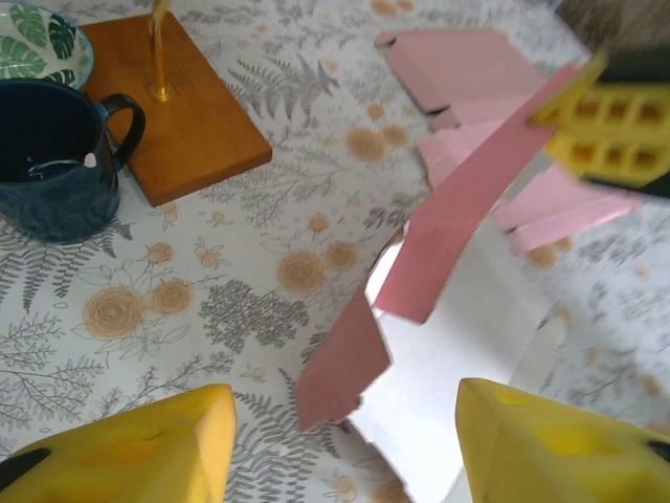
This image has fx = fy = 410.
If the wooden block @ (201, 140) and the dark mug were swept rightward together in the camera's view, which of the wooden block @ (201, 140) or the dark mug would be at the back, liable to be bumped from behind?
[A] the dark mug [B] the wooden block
[A]
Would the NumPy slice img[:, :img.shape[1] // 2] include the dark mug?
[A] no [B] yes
[B]
